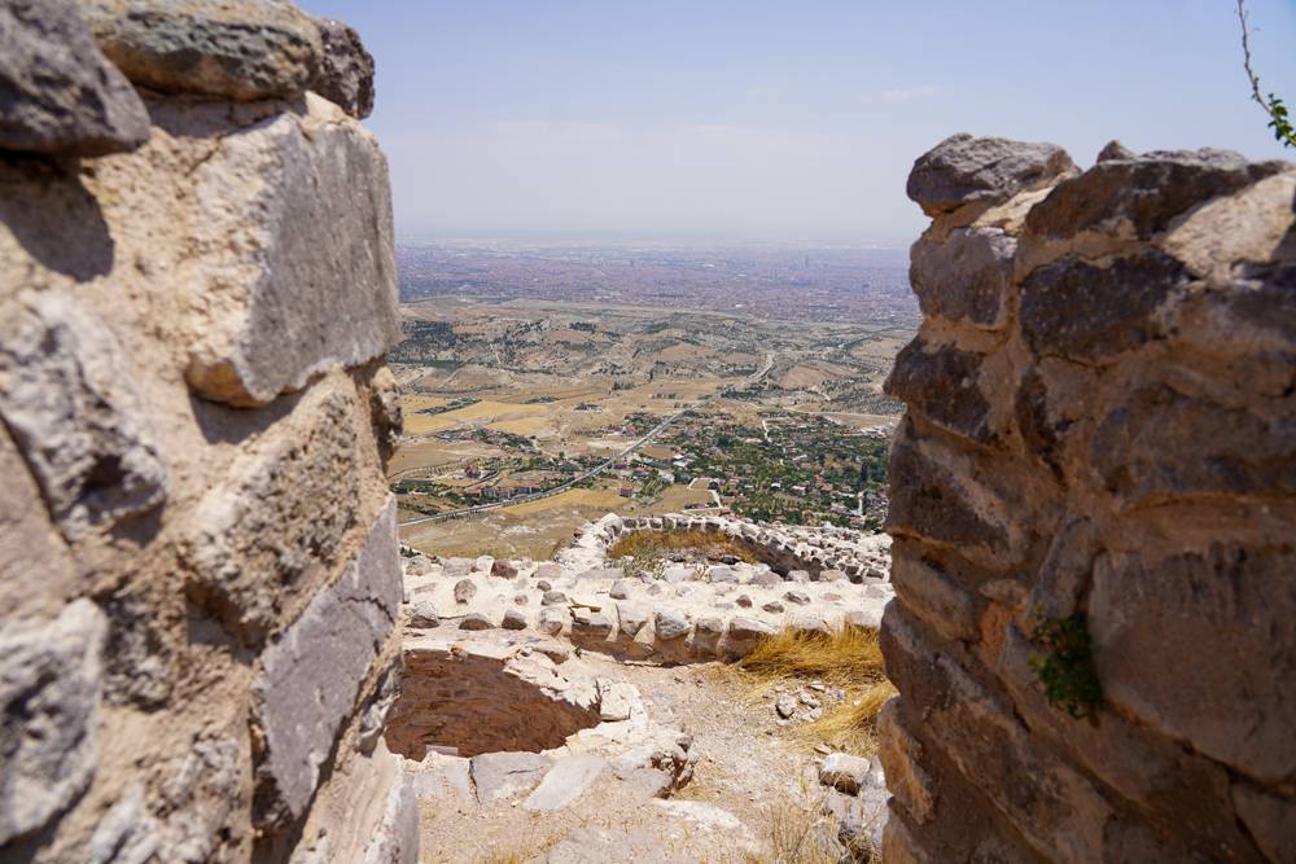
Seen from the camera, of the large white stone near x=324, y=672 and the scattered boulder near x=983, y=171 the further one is the scattered boulder.
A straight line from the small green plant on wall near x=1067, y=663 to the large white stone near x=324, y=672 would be 1.08 m long.
